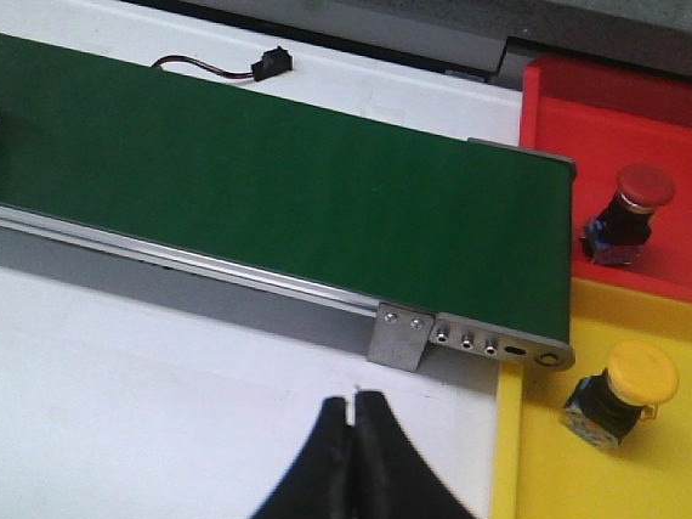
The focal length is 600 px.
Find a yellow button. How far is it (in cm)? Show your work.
Position in the image: (641, 373)
Opposite edges: (608, 373), (676, 373)
Span in pixels = 676 - 608 = 68 px
True span ~ 3.6 cm
Distance = focal length * true span / span in pixels = 600 * 3.6 / 68 = 31.8 cm
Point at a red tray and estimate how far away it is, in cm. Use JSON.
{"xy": [610, 118], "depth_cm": 55.7}
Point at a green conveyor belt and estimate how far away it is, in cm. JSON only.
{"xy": [407, 218], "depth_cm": 37.8}
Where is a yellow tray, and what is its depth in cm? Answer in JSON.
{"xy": [647, 511], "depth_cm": 35.1}
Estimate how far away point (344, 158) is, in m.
0.403
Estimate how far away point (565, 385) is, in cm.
39.4
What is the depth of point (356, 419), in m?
0.103
